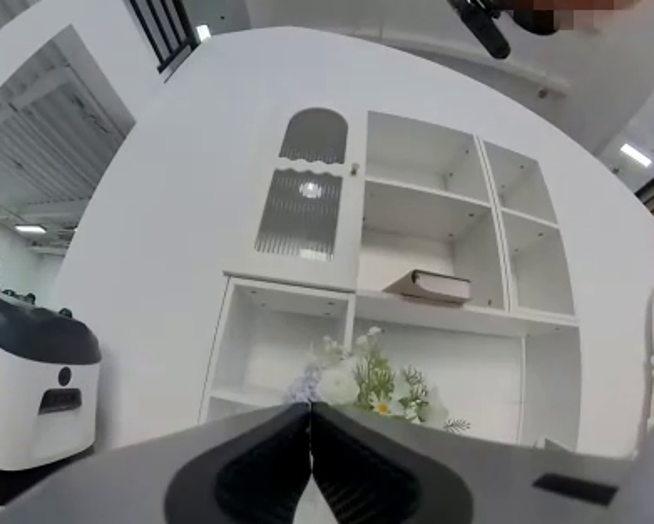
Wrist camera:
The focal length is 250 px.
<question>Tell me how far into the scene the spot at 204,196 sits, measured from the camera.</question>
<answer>Maybe 986 mm.</answer>
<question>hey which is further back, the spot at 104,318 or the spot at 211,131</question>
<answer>The spot at 211,131, by depth.</answer>
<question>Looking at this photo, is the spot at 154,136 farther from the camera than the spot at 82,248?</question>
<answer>yes</answer>
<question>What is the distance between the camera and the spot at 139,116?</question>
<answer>It's about 1295 mm away.</answer>
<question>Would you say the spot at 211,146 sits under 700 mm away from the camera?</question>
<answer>no</answer>
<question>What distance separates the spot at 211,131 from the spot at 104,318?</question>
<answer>My estimate is 1027 mm.</answer>
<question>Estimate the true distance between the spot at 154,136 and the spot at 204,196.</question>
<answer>Around 671 mm, point to point.</answer>
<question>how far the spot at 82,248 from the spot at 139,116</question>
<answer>Just about 987 mm.</answer>
